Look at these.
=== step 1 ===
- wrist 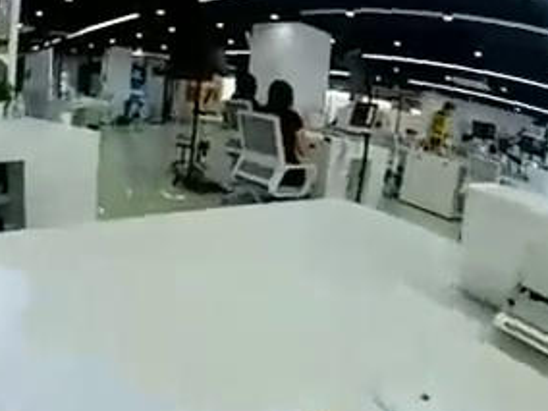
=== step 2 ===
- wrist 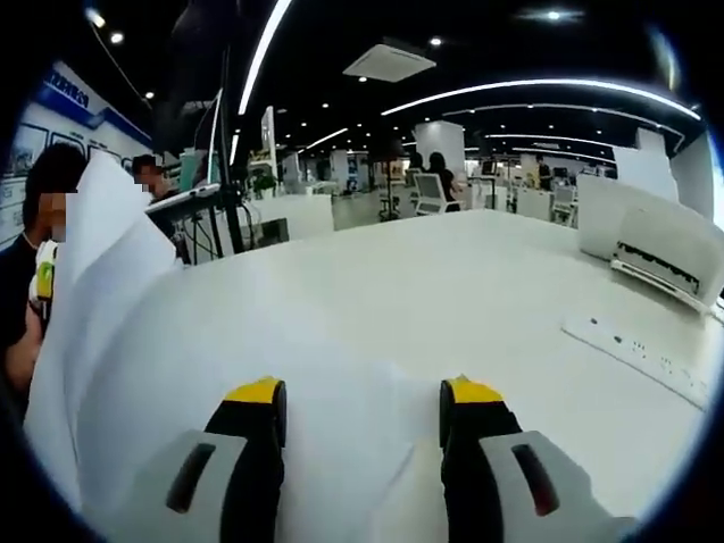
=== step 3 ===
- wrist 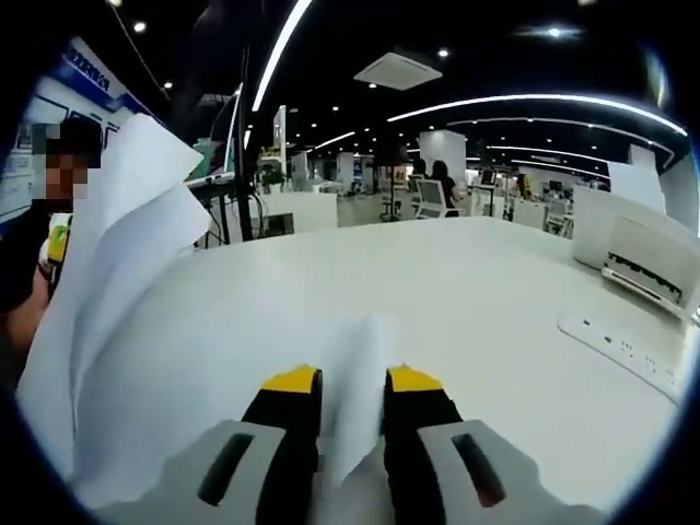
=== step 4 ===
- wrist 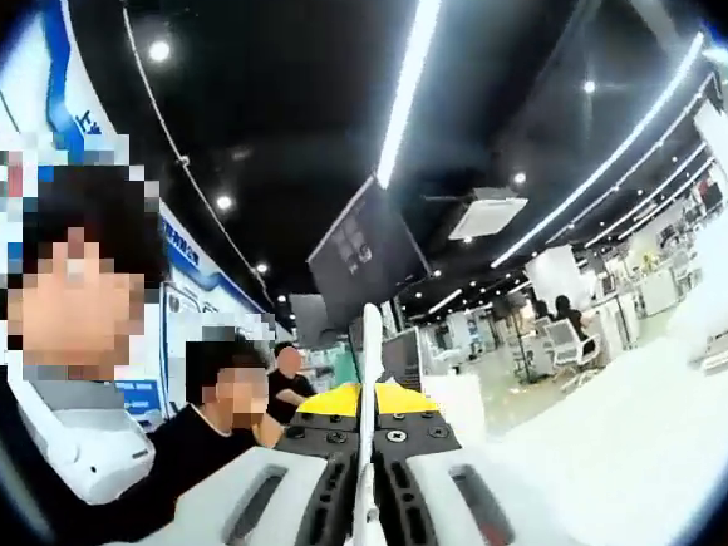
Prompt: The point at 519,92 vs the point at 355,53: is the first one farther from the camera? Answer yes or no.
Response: Yes.

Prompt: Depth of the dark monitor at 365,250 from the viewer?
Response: About 87.6 cm.

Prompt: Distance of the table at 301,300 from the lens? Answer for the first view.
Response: About 42.6 cm.

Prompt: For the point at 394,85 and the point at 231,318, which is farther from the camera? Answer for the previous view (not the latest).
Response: the point at 394,85

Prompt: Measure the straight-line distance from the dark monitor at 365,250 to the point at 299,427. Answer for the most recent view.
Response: It comes to 81.3 cm.

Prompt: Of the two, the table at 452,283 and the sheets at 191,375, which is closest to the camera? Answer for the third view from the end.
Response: Looks like the sheets.

